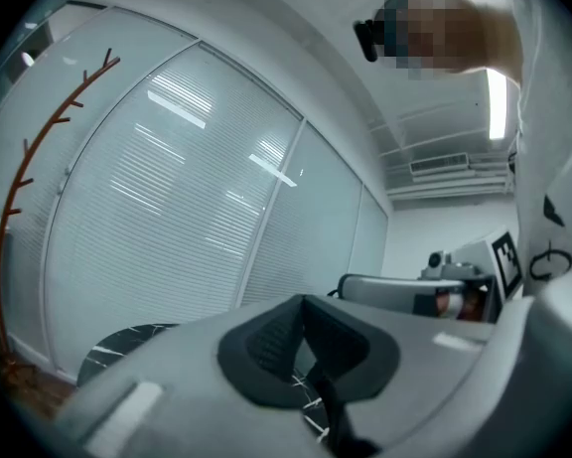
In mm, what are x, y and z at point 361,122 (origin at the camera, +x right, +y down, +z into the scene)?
(1126, -1591, 1786)

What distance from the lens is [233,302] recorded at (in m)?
0.808

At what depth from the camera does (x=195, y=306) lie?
0.692 meters

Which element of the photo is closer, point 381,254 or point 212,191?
point 212,191

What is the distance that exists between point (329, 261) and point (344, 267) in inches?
10.96

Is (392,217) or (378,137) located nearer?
(378,137)

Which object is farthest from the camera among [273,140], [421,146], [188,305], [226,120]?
[421,146]

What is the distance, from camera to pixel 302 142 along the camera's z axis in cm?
112.8

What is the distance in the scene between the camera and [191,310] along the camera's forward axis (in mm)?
677

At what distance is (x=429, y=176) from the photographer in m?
1.589

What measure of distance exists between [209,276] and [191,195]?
439 mm

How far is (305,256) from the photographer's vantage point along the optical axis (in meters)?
1.144

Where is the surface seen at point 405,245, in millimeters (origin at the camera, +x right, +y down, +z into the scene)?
(1937, 291, 2025)

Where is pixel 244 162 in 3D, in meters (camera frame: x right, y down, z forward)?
(-0.257, -0.409, 0.862)

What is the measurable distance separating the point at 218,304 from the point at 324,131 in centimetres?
165.8

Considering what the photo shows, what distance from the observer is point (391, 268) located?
2.048 meters

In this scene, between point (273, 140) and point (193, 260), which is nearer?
point (193, 260)

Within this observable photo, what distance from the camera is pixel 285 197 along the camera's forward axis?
1.035 meters

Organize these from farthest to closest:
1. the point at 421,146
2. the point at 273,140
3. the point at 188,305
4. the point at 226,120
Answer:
the point at 421,146 > the point at 273,140 > the point at 226,120 > the point at 188,305

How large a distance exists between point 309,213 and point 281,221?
0.274 metres

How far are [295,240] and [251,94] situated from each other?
1.135 metres

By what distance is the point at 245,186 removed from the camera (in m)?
0.870

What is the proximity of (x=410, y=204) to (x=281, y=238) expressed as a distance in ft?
8.542
